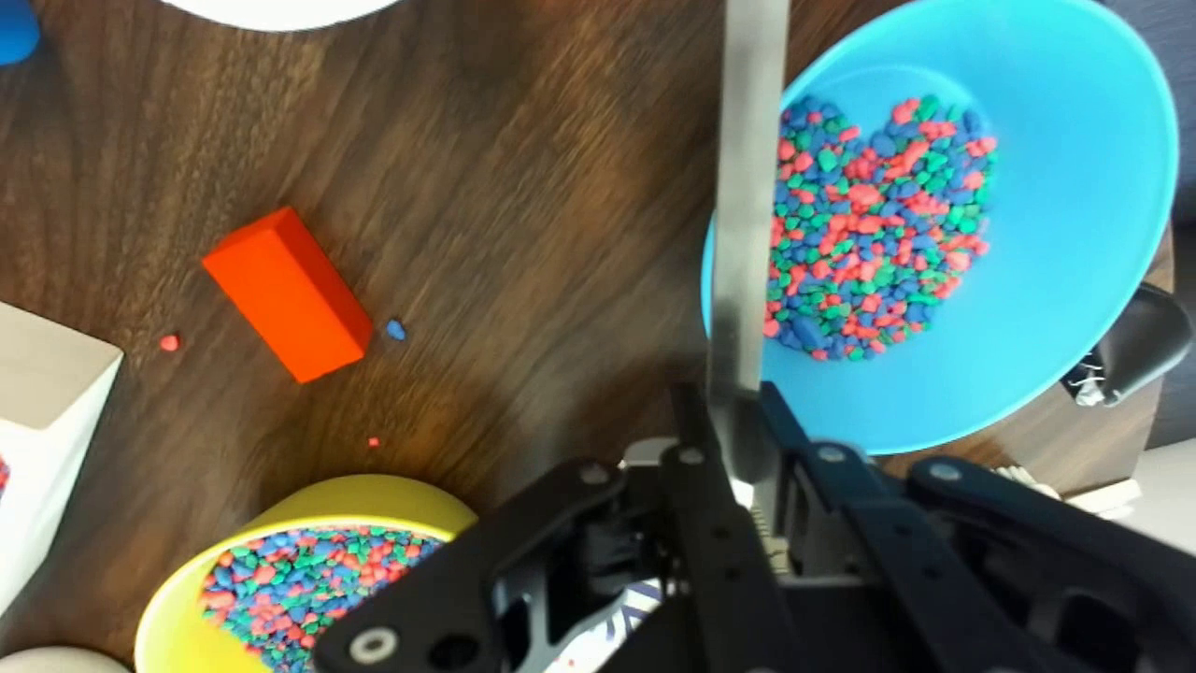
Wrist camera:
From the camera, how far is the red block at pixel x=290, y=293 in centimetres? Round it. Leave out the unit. 25
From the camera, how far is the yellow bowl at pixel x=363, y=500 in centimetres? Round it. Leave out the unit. 27
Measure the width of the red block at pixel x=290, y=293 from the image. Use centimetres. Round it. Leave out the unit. 4
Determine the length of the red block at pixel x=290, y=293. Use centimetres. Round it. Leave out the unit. 6
